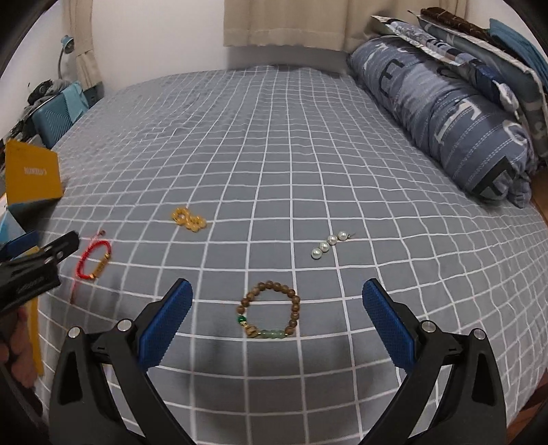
measured depth of point (319, 208) = 287 millimetres
depth to point (164, 248) = 230 millimetres
point (164, 288) distance to camera = 195 millimetres
range point (164, 288) to point (194, 338) = 65 millimetres
depth reading for point (294, 296) = 195 millimetres
distance camera to point (218, 320) = 180 millimetres
